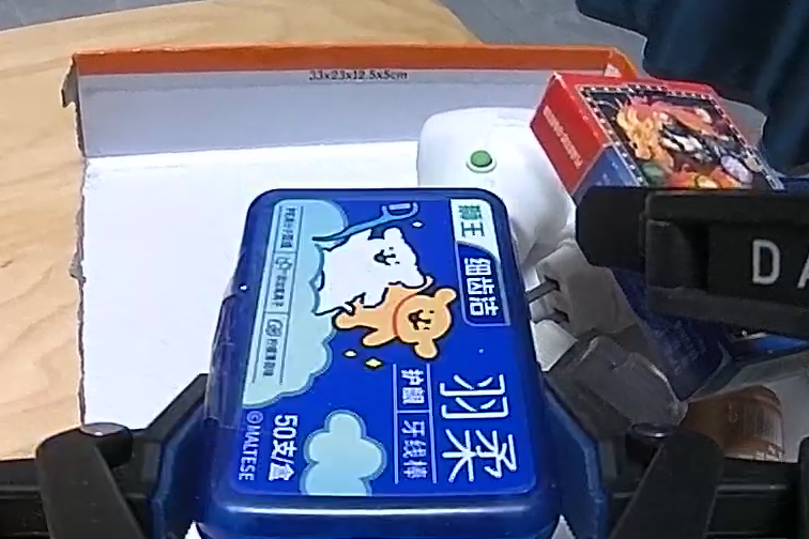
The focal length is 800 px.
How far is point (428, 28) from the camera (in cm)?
41.2
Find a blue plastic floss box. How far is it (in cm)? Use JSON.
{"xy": [380, 457], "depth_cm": 12.5}
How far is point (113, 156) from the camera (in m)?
0.293
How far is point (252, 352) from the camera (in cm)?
14.3
